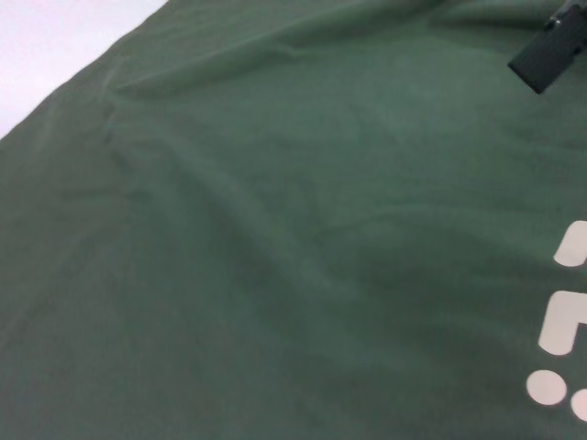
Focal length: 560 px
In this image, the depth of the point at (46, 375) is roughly 299 millimeters.
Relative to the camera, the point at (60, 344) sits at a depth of 312 millimeters.
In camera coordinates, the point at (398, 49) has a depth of 404 millimeters.
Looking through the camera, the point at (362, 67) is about 403 millimeters away.
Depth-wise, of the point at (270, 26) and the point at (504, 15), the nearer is the point at (504, 15).
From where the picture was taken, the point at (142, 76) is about 493 millimeters away.
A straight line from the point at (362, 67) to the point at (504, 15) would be 97 millimeters long.
